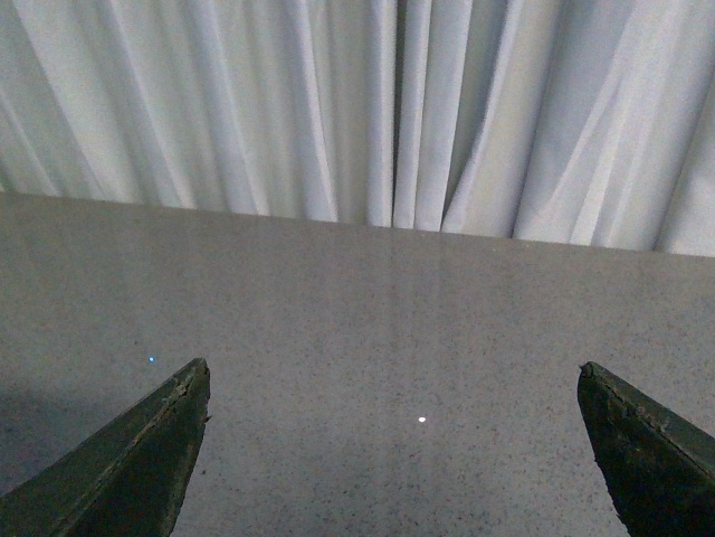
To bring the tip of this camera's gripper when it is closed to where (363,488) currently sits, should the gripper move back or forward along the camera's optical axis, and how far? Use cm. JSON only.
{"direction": "forward", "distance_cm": 22.0}

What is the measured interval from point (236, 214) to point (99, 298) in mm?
274

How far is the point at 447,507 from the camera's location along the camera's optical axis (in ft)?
1.005

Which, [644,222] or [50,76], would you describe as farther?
[50,76]

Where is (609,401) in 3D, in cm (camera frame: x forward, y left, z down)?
(8.7, -5.0, 2.5)

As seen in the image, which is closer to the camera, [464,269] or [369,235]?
[464,269]

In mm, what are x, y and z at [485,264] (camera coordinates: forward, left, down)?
(590, -169, -12)

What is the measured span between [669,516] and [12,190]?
1.096 metres

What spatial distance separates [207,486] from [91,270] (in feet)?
1.329

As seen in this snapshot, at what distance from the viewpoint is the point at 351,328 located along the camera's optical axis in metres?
0.481

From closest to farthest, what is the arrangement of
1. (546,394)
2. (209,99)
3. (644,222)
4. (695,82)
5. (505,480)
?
(505,480) → (546,394) → (695,82) → (644,222) → (209,99)

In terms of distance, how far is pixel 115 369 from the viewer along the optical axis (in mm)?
436

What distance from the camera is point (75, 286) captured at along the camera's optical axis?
1.851ft

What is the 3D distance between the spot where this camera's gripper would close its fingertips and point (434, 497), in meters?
0.256

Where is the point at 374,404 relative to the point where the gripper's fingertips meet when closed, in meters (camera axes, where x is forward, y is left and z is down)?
(0.288, -0.007, 0.091)

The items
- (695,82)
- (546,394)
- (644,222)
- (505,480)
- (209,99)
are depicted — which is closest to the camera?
(505,480)

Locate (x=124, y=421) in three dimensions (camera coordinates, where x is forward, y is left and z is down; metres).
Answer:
(0.076, 0.040, 0.025)

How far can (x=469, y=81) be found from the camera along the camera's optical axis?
0.529 metres

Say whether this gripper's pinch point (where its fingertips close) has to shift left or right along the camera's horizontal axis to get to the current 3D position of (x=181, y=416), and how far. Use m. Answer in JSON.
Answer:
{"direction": "left", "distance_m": 0.041}

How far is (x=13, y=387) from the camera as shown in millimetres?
417

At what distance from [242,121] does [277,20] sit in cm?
14.9

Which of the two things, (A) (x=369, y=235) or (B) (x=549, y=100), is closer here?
(B) (x=549, y=100)

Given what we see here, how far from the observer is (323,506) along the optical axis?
30.9 cm

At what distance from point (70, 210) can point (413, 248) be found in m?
0.609

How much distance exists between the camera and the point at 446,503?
0.309m

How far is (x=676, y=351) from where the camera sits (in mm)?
435

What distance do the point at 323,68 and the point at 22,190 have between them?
0.677 meters
